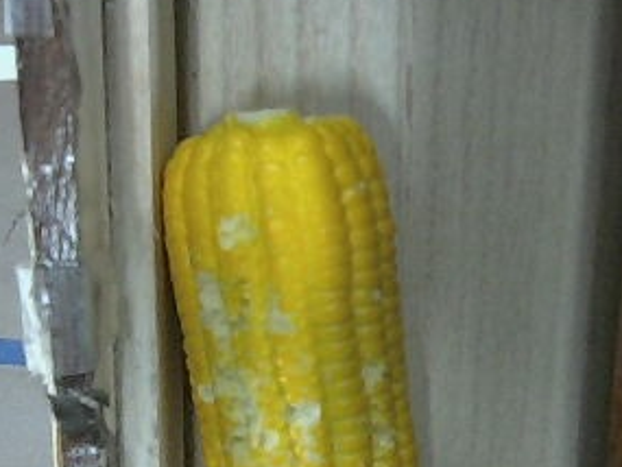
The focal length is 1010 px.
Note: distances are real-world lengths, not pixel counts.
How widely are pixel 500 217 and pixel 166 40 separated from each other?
9.2cm

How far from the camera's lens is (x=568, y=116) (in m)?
0.25

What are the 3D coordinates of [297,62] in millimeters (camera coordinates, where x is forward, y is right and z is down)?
(247, -3, -41)

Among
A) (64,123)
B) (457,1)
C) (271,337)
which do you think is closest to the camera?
(64,123)

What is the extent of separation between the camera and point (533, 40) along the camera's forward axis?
0.810ft

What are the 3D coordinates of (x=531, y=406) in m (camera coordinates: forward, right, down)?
(0.261, 0.057, 0.045)

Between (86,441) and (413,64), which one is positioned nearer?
(86,441)

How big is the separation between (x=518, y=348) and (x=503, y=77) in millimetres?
68

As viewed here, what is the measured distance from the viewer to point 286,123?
208 mm

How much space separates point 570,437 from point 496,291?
0.145 feet

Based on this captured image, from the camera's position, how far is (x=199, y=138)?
210mm

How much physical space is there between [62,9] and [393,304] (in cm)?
9.0

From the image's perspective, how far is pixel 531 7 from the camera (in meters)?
0.25

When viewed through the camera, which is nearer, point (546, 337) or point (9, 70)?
point (9, 70)

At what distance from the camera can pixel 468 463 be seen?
0.865 ft

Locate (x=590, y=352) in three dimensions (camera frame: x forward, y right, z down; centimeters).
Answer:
(25.9, 7.2, 3.1)

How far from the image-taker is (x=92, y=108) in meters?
0.19

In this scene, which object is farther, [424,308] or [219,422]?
[424,308]

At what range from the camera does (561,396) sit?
0.26 meters

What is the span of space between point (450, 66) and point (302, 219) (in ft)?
0.23

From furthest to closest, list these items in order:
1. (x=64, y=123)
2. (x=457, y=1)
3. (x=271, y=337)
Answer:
(x=457, y=1) > (x=271, y=337) > (x=64, y=123)

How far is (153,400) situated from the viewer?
218mm

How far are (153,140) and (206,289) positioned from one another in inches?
1.30
